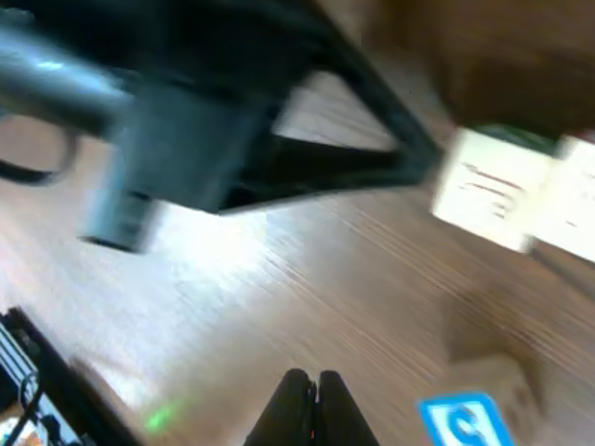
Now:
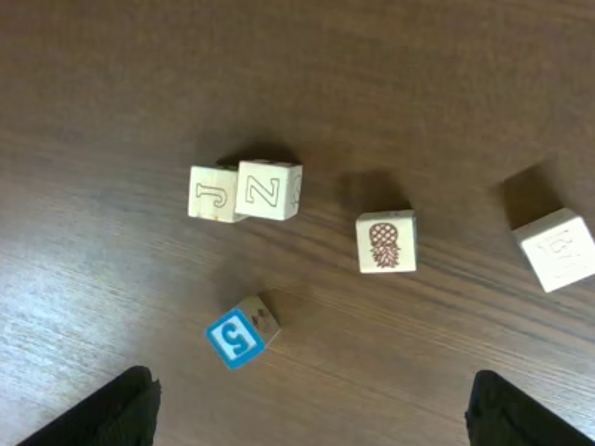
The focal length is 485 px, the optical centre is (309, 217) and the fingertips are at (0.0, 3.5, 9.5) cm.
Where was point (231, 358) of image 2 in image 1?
out of view
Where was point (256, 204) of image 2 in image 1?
[587, 232]
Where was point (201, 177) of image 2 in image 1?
[480, 155]
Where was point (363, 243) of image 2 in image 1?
out of view
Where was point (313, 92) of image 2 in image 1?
out of view
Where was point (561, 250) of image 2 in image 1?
out of view
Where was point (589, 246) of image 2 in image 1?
out of view
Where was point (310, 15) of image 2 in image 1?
out of view
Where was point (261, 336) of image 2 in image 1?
out of view
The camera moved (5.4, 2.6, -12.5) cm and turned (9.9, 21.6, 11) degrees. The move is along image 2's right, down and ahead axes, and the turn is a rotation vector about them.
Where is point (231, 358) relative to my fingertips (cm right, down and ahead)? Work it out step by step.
Match in image 1: out of view, so can't triangulate
Depth by eye ≈ 29.3 cm
Right of the camera = (x − centre x) × depth / focal length = (231 − 309) × 29.3 / 485 = -4.7 cm
Down from the camera = (y − centre y) × depth / focal length = (358 − 217) × 29.3 / 485 = 8.5 cm
Offset = (right, down, depth) − fingertips = (-4.7, 8.5, 29.3) − (0.0, 3.5, 9.5) = (-4.7, 5.0, 19.8) cm
Between the fingers? no
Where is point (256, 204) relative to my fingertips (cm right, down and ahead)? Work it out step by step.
Match in image 1: (587, 232)
Lens distortion: small
Corrected for the turn = (587, 232) rotated by (-9.9, -21.6, -11) degrees = (387, 279)
Disparity in x = 387 − 256 = 131 px
Pixels from centre = 387 − 309 = 78 px
Depth = (focal length × move right − pixels from centre × move ahead) / disparity = (485 × 5.4 − 78 × (-12.5)) / 131 = (2619 − (-975)) / 131 = 3594 / 131 = 27.4 cm
Right of the camera = (x − centre x) × depth / focal length = (256 − 309) × 27.4 / 485 = -3.0 cm
Down from the camera = (y − centre y) × depth / focal length = (204 − 217) × 27.4 / 485 = -0.7 cm
Offset = (right, down, depth) − fingertips = (-3.0, -0.7, 27.4) − (0.0, 3.5, 9.5) = (-3.0, -4.2, 17.9) cm
Between the fingers? no
